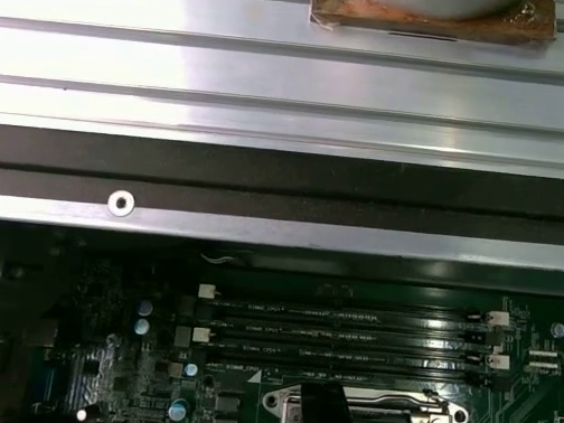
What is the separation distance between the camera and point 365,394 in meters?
0.215

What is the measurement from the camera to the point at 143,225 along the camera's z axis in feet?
0.279

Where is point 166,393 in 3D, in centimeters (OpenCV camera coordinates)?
(-5.7, 9.0, 21.6)

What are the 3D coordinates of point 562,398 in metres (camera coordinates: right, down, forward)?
(0.143, 0.096, 0.217)

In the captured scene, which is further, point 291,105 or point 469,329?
point 291,105

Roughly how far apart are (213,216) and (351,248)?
0.027m

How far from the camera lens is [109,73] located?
0.283 m

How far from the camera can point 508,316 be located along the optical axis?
0.684ft

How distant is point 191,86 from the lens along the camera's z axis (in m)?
0.282

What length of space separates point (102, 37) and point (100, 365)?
20.1 centimetres

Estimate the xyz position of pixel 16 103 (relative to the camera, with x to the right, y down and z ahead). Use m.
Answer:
(-0.164, -0.066, 0.277)

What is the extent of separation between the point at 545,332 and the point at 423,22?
198 millimetres

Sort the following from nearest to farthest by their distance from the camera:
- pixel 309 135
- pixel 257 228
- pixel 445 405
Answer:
pixel 257 228, pixel 445 405, pixel 309 135

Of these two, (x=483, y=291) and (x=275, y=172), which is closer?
(x=275, y=172)

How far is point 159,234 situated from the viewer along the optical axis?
0.085 m

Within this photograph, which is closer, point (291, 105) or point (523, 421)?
point (523, 421)

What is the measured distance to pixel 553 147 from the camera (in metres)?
0.274

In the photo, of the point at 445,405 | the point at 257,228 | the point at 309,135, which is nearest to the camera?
the point at 257,228

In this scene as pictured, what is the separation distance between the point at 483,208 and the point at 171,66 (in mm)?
245

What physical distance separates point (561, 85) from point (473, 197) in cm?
25.8

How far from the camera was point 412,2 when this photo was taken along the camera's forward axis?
274mm

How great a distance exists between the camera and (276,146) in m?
0.274

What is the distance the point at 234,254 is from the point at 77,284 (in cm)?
8.4
